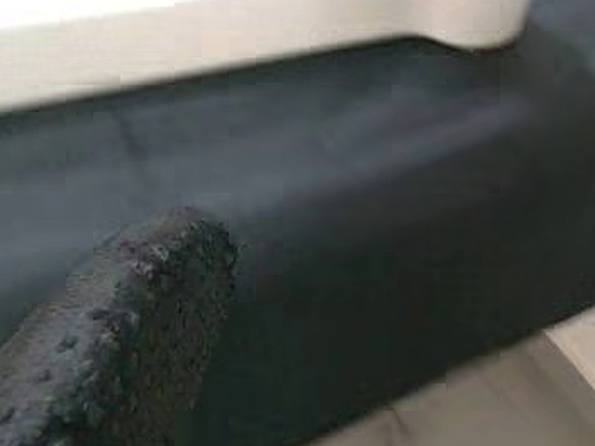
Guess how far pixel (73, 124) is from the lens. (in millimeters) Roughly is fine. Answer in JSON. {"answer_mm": 245}
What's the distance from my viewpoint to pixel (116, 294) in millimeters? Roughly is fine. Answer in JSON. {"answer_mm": 74}
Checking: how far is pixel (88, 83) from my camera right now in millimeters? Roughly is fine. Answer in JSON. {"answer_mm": 251}
